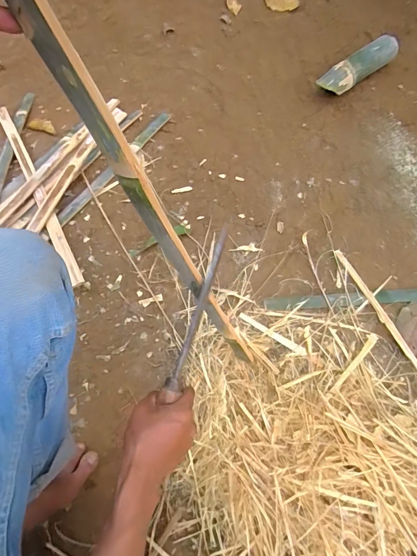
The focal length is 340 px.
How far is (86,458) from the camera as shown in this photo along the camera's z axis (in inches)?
23.90

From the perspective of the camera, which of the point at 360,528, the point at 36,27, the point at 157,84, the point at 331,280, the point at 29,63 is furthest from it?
the point at 29,63

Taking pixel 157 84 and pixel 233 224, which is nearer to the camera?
pixel 233 224

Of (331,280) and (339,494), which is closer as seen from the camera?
(339,494)

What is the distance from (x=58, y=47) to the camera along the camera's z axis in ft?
0.786

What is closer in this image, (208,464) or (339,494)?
(339,494)

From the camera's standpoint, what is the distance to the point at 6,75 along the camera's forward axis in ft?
3.733

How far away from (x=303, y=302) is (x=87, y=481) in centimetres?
52.7

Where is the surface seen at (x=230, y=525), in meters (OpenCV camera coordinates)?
(0.034, 0.392, 0.541)

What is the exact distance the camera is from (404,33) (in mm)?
1126

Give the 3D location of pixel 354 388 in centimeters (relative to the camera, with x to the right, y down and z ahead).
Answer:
(26.8, 20.3, 62.5)

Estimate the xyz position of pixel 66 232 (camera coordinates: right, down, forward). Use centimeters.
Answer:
(-35.0, -11.1, 84.2)

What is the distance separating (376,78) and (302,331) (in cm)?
87.0

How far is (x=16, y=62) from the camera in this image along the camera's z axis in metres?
1.178

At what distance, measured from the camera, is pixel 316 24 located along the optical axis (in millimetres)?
1163

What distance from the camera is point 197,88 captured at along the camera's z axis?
1.066 meters

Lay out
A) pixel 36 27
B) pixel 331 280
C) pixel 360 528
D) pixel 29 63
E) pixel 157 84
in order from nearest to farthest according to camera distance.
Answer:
1. pixel 36 27
2. pixel 360 528
3. pixel 331 280
4. pixel 157 84
5. pixel 29 63

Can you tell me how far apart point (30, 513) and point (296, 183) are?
869 millimetres

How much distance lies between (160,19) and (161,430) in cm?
140.0

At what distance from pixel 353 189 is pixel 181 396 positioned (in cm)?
69.1

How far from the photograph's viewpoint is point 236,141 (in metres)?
0.963

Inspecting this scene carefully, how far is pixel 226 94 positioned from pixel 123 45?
0.446 metres

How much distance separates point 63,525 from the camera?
0.570 m
